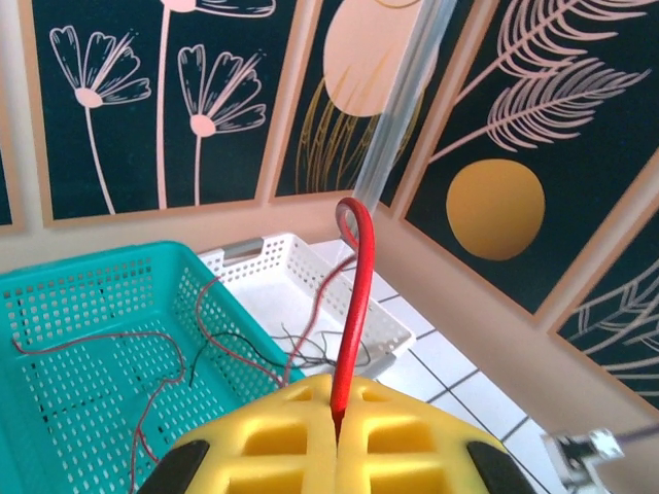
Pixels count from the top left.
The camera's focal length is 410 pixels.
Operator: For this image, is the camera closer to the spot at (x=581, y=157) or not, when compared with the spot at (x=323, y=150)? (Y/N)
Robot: Y
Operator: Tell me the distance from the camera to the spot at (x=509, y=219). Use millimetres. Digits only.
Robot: 688
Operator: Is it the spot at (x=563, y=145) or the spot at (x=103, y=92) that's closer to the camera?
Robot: spot at (x=103, y=92)
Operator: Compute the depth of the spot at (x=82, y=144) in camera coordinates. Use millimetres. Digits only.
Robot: 499
